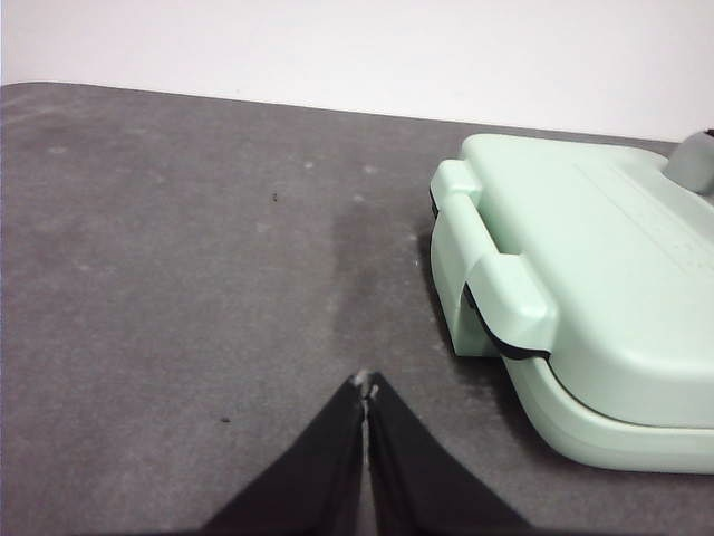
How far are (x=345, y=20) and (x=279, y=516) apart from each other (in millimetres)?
652

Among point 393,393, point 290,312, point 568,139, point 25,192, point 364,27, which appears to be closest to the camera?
point 393,393

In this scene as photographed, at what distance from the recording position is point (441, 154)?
1.905 feet

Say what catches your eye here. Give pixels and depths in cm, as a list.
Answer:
- griddle cover [602, 269]: 23.6 cm

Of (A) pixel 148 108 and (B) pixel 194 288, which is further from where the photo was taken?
(A) pixel 148 108

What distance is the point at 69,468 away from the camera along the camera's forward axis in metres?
0.217

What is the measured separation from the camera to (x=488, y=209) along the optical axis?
30.4 cm

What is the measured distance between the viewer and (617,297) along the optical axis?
0.218 m

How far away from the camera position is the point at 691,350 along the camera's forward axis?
195 mm

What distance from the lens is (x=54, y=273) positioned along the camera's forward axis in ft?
1.065

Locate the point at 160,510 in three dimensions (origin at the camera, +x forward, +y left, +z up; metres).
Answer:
(0.206, 0.083, -0.098)

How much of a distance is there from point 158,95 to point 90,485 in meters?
0.555

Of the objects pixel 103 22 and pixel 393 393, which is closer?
pixel 393 393

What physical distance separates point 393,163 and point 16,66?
49.1 centimetres

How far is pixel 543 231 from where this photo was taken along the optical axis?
26.2 centimetres

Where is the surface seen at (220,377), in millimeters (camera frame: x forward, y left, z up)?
(268, 76, -58)

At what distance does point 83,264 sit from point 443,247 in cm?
23.6

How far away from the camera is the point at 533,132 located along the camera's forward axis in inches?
27.69
